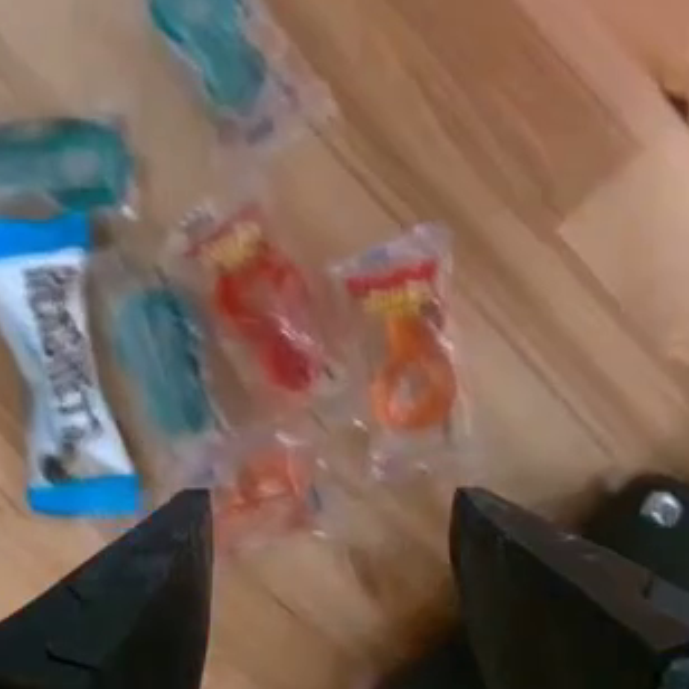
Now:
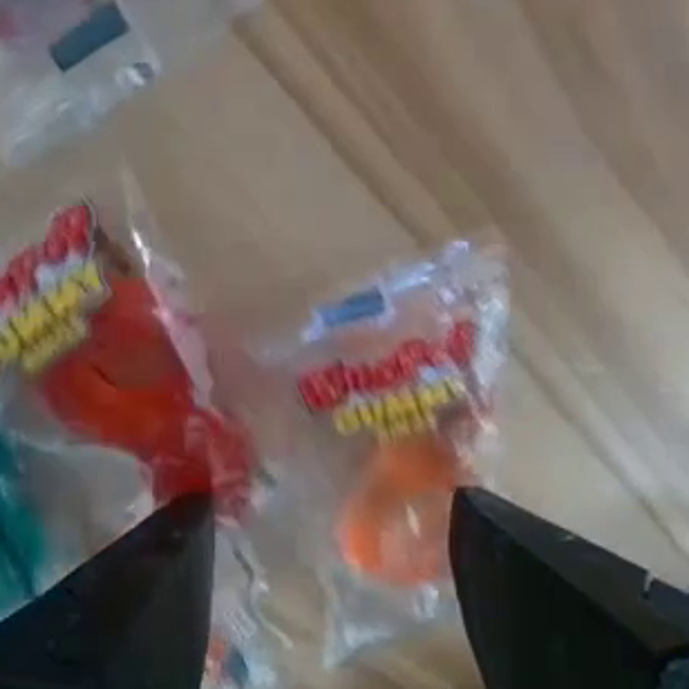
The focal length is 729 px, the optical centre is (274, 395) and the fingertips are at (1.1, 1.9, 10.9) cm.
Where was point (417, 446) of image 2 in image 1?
[407, 324]
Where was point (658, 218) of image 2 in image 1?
[525, 219]
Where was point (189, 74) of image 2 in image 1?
[296, 152]
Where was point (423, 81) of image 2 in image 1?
[400, 153]
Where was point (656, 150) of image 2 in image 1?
[518, 186]
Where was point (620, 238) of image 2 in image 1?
[509, 230]
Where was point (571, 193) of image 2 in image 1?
[480, 207]
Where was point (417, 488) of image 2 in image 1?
[411, 364]
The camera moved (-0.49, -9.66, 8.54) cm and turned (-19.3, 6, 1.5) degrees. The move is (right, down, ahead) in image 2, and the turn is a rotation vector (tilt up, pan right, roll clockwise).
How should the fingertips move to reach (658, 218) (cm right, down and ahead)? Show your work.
Same point in image 1: (525, 219)
Lens distortion: small
With the camera's turn undone = (525, 219) rotated by (19.3, -6, -1.5) degrees = (465, -72)
Shift in y = -72 - 218 = -290 px
Pixels from centre = -72 - 395 = -467 px
Depth = (focal length * move down - pixels from centre * move ahead) / shift = (729 * (-9.66) - (-467) * 8.54) / (-290) = (-7042.14 - (-3988.18)) / (-290) = -3053.96 / (-290) = 10.5 cm
Right of the camera = (x - centre x) * depth / focal length = (658 - 274) * 10.5 / 729 = 5.5 cm
Down from the camera = (y - centre y) * depth / focal length = (218 - 395) * 10.5 / 729 = -2.5 cm
From the fingertips = (right, down, depth) - fingertips = (5.5, -2.5, 10.5) - (1.1, 1.9, 10.9) = (4.4, -4.4, -0.4) cm
Between the fingers? no
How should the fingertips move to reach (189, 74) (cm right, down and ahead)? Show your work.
Same point in image 1: (296, 152)
Lens distortion: small
With the camera's turn undone = (296, 152) rotated by (19.3, -6, -1.5) degrees = (204, -170)
Shift in y = -170 - 74 = -244 px
Pixels from centre = -170 - 395 = -565 px
Depth = (focal length * move down - pixels from centre * move ahead) / shift = (729 * (-9.66) - (-565) * 8.54) / (-244) = (-7042.14 - (-4825.1)) / (-244) = -2217.04 / (-244) = 9.1 cm
Right of the camera = (x - centre x) * depth / focal length = (189 - 274) * 9.1 / 729 = -1.1 cm
Down from the camera = (y - centre y) * depth / focal length = (74 - 395) * 9.1 / 729 = -4.0 cm
From the fingertips = (right, down, depth) - fingertips = (-1.1, -4.0, 9.1) - (1.1, 1.9, 10.9) = (-2.2, -5.9, -1.8) cm
Between the fingers? no
